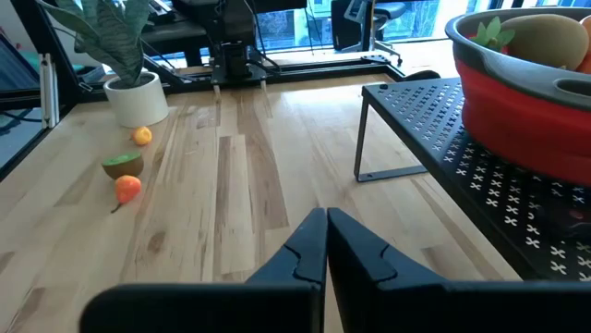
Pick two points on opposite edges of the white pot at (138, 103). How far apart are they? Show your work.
Physical span ≈ 9.1 cm
Edges: (112, 107), (162, 92)
Apparent span = sqrt((162 - 112)^2 + (107 - 92)^2) = 52 px
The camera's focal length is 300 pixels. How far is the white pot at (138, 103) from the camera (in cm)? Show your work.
Distance from the camera = focal length * physical span / apparent span = 300 * 9.1 / 52 = 52.5 cm
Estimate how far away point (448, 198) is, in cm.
38.5
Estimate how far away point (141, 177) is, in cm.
43.9
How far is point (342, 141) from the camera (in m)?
0.50
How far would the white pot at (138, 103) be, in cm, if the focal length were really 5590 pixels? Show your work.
Distance from the camera = focal length * physical span / apparent span = 5590 * 9.1 / 52 = 978.2 cm
